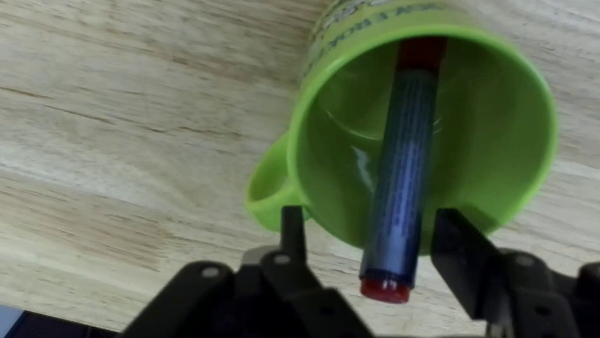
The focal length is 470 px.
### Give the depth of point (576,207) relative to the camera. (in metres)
0.272 metres or so.

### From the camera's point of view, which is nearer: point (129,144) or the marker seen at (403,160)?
The marker seen at (403,160) is nearer the lens.

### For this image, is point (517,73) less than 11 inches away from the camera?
Yes.

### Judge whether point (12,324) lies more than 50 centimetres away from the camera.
Yes.

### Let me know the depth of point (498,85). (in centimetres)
Approximately 18.2 centimetres.

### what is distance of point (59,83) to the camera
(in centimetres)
The depth is 25.3 centimetres.

